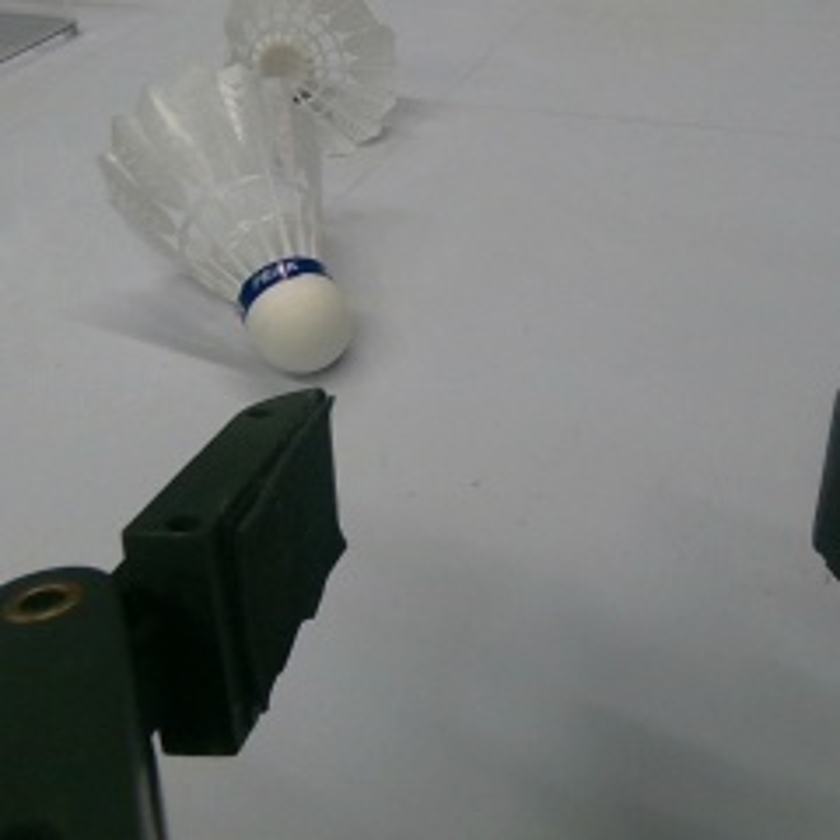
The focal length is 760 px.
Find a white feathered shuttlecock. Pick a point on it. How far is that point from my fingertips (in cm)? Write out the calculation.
Where the fingertips would meet: at (576, 464), depth ≈ 11.2 cm
White feathered shuttlecock: at (211, 166), depth ≈ 19.3 cm
Ahead = object depth - fingertip depth = 19.3 - 11.2 = 8.1 cm
Right of the fingertips ≈ -8.6 cm
Down from the fingertips ≈ -7.1 cm
Total distance = √(ahead² + right² + down²) = √(8.1² + (-8.6)² + (-7.1)²) = 13.8 cm
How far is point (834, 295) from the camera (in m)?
0.201
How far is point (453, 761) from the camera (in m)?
0.126
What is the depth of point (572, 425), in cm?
17.6
